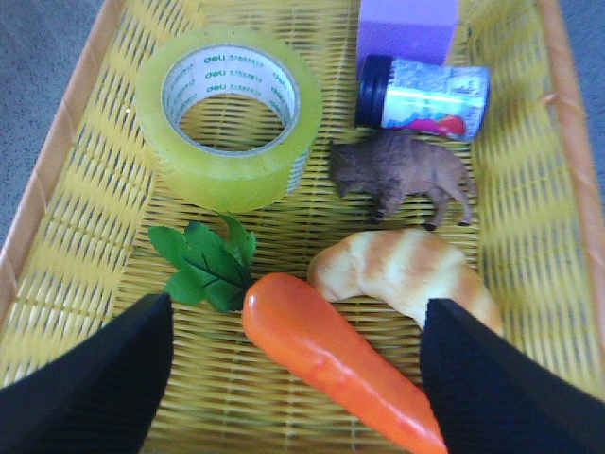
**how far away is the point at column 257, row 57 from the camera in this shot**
11.7 inches.

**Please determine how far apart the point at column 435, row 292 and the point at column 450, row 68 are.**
5.7 inches.

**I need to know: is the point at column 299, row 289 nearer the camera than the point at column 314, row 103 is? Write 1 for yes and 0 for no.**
1

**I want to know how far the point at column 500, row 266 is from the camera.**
10.5 inches.

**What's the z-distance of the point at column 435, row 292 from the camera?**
9.4 inches.

